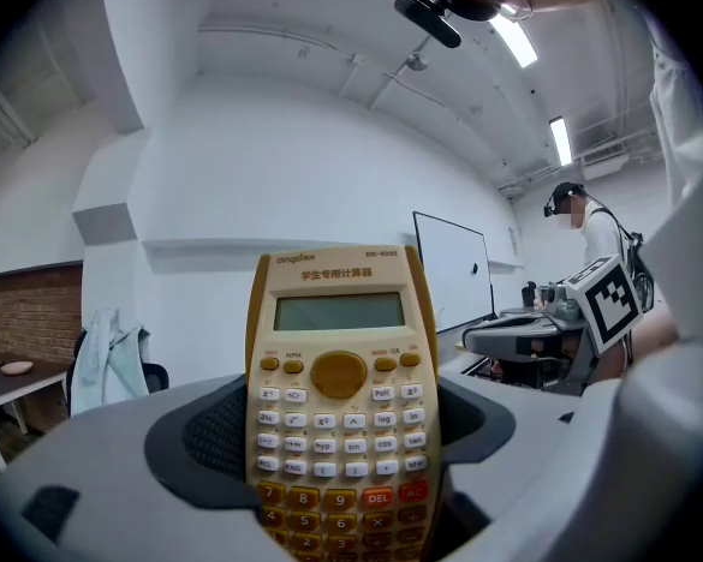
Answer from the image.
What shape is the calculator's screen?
The screen is a wide rectangle.
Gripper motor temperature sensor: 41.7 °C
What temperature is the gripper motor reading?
The gripper motor is reading 41.7 °C.
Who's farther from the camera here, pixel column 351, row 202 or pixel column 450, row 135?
pixel column 450, row 135
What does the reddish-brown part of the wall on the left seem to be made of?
It seems to be made of brick.
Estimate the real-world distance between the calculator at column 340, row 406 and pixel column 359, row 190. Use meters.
1.41
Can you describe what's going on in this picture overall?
A gripper is holding up a calculator close to the camera in a bright room with white walls. On the right, a person wearing a cap and headgear stands near some equipment and a cube with a black-and-white marker on it. There is also a whiteboard, a brick section of wall and a chair with a light-coloured garment draped over it.
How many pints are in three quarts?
Six pints
